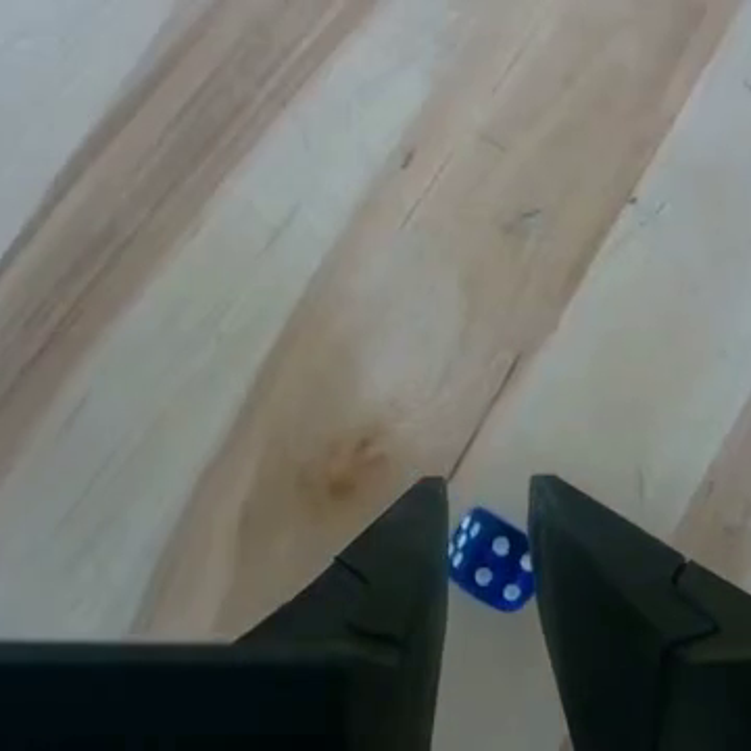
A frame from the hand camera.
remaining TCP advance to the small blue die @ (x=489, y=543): 6 millimetres.
